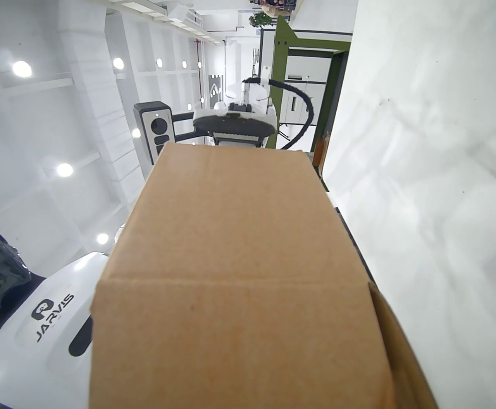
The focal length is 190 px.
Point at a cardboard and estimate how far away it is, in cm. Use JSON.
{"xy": [233, 293], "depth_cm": 6.0}
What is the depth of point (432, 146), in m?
0.196
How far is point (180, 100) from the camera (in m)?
5.468
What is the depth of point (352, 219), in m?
0.378
